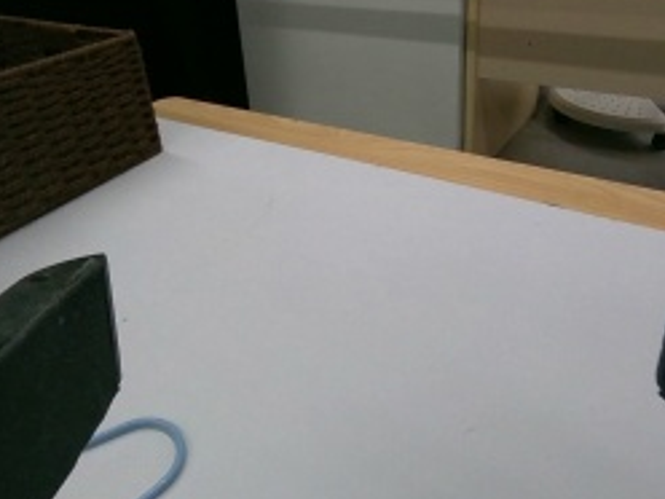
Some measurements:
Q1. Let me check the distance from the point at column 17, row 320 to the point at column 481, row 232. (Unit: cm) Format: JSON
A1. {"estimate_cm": 38}

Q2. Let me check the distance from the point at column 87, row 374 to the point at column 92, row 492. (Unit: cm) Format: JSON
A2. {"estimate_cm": 23}

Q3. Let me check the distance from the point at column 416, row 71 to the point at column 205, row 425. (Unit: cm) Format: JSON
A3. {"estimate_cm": 141}

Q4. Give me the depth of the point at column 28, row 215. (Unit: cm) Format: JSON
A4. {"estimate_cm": 49}

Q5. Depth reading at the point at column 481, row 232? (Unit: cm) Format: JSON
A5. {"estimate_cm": 42}

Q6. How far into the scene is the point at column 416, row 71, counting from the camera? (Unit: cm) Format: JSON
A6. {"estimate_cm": 155}

